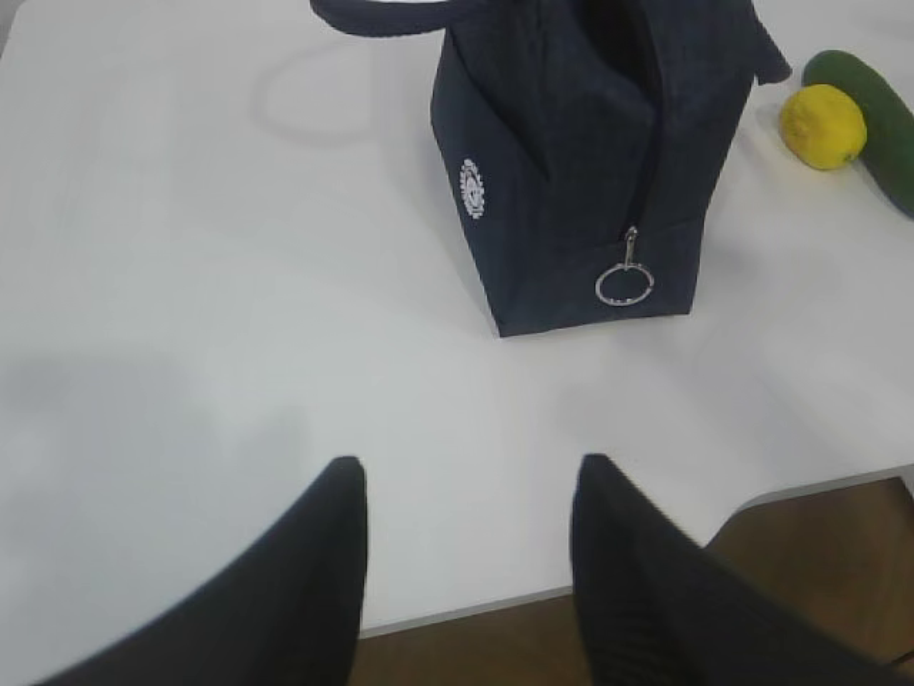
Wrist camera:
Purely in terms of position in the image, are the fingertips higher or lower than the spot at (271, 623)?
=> Higher.
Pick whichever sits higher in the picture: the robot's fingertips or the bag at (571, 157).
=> The bag at (571, 157).
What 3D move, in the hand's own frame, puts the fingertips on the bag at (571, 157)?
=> Right by 48 mm, up by 27 mm, forward by 224 mm.
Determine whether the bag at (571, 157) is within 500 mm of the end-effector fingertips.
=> Yep.
